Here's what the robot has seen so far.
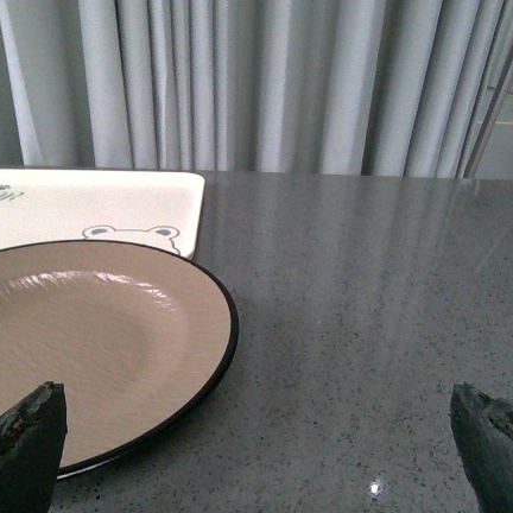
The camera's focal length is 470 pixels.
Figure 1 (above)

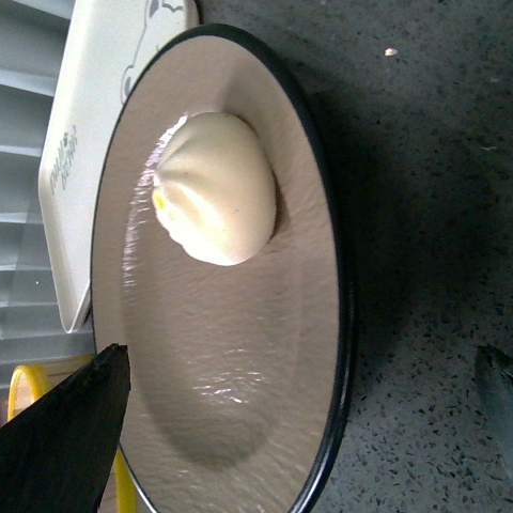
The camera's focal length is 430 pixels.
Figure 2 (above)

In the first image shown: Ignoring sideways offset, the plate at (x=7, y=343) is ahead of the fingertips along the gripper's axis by 17.2 cm.
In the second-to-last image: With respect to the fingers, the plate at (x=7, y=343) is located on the left.
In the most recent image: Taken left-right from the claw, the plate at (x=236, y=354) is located 1.8 cm to the left.
